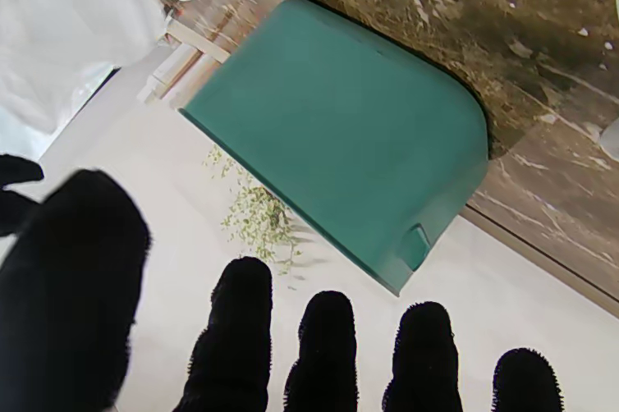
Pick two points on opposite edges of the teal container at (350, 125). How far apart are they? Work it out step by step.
Physical size ≈ 14.1 cm
Edge pixels: (287, 204), (415, 55)
Size in pixels = √((415 − 287)² + (204 − 55)²) = 196 px
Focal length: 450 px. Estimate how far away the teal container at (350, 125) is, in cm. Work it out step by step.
Distance from the camera = focal length × physical size ÷ size in pixels = 450 × 14.1 ÷ 196 = 32.4 cm
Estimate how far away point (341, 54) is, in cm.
34.5
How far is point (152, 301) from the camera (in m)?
0.88
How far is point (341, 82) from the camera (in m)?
0.34
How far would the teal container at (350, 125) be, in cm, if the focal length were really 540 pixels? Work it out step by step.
Distance from the camera = focal length × physical size ÷ size in pixels = 540 × 14.1 ÷ 196 = 38.8 cm
